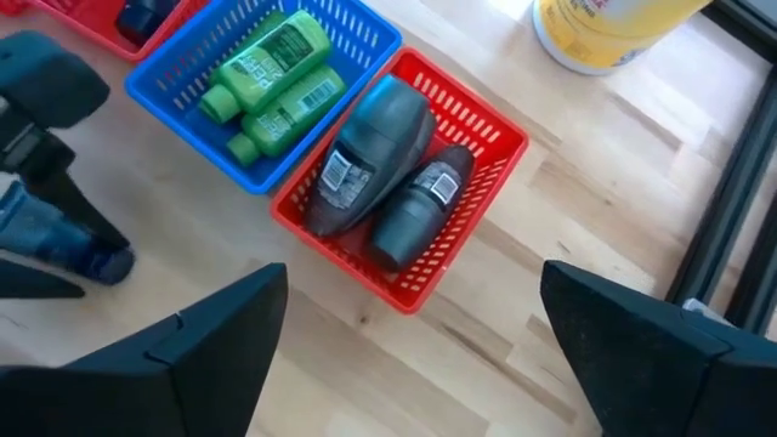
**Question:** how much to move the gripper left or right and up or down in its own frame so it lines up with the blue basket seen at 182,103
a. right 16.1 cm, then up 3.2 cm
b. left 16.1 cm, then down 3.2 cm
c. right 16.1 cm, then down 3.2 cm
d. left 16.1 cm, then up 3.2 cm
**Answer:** d.

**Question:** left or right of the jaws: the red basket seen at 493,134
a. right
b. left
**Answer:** a.

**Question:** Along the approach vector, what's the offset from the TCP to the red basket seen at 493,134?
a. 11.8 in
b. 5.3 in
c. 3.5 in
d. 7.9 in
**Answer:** d.

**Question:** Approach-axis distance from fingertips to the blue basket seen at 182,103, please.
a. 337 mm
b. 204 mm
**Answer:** b.

